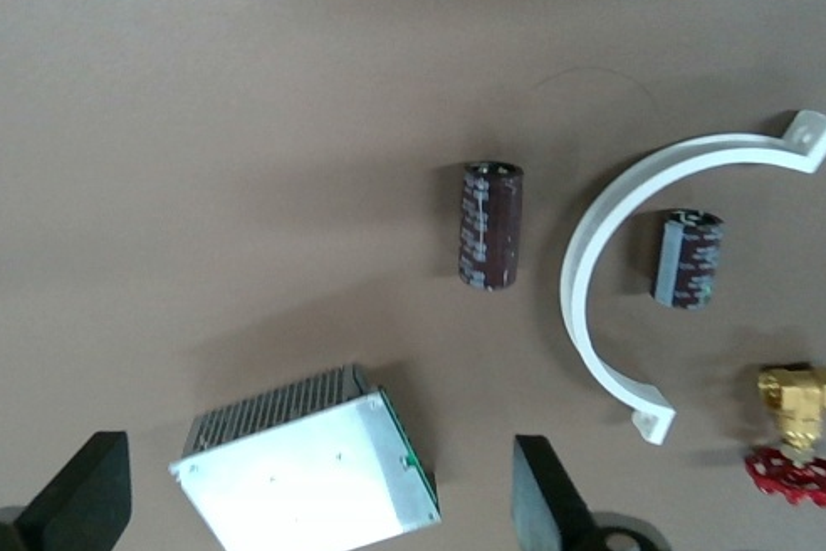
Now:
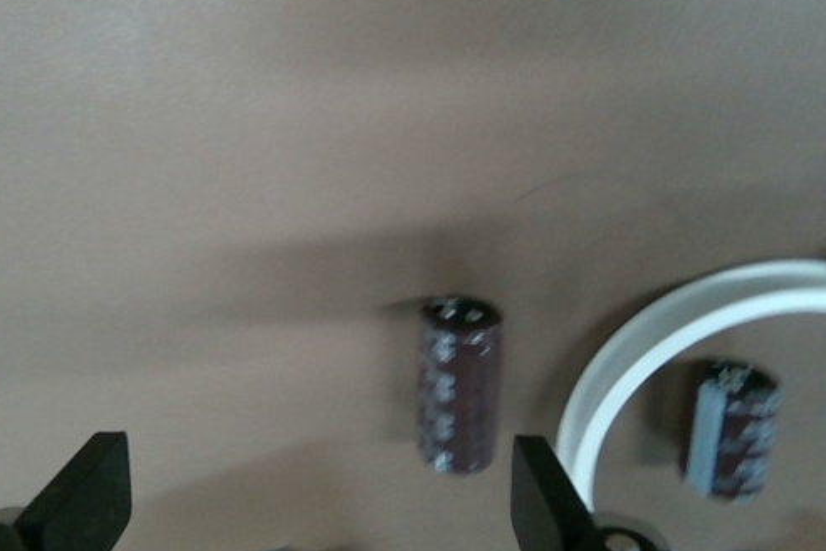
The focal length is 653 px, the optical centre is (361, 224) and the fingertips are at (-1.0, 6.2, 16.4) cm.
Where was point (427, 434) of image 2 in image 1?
[466, 259]
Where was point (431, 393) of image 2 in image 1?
[470, 227]
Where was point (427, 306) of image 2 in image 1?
[466, 165]
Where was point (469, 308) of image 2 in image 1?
[498, 166]
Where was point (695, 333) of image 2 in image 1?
[663, 180]
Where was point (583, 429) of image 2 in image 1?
[577, 264]
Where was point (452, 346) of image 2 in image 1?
[486, 191]
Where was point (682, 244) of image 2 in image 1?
[655, 120]
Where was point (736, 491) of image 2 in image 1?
[690, 299]
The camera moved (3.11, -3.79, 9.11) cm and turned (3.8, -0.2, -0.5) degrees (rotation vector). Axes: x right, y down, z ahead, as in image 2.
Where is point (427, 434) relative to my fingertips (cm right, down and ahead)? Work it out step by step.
Same point in image 1: (466, 259)
Lens distortion: small
Corrected for the turn = (466, 259) rotated by (-3.8, 0.2, 0.5) degrees = (468, 304)
Disparity in y = 304 - 434 = -130 px
Pixels from centre = 304 - 224 = 80 px
Depth = (focal length * move down - pixels from centre * move ahead) / disparity = (653 * (-3.79) - 80 * 9.11) / (-130) = (-2474.87 - 728.8) / (-130) = -3203.67 / (-130) = 24.6 cm
Right of the camera = (x - centre x) * depth / focal length = (427 - 361) * 24.6 / 653 = 2.5 cm
Down from the camera = (y - centre y) * depth / focal length = (434 - 224) * 24.6 / 653 = 7.9 cm
From the fingertips = (right, down, depth) - fingertips = (2.5, 7.9, 24.6) - (-1.0, 6.2, 16.4) = (3.5, 1.7, 8.2) cm
Is that point where the fingertips would close? no
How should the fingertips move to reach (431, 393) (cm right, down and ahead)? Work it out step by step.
Same point in image 1: (470, 227)
Lens distortion: small
Corrected for the turn = (470, 227) rotated by (-3.8, 0.2, 0.5) degrees = (472, 271)
Disparity in y = 271 - 393 = -122 px
Pixels from centre = 271 - 224 = 47 px
Depth = (focal length * move down - pixels from centre * move ahead) / disparity = (653 * (-3.79) - 47 * 9.11) / (-122) = (-2474.87 - 428.17) / (-122) = -2903.04 / (-122) = 23.8 cm
Right of the camera = (x - centre x) * depth / focal length = (431 - 361) * 23.8 / 653 = 2.6 cm
Down from the camera = (y - centre y) * depth / focal length = (393 - 224) * 23.8 / 653 = 6.2 cm
From the fingertips = (right, down, depth) - fingertips = (2.6, 6.2, 23.8) - (-1.0, 6.2, 16.4) = (3.6, 0.0, 7.4) cm
Is that point where the fingertips would close? no
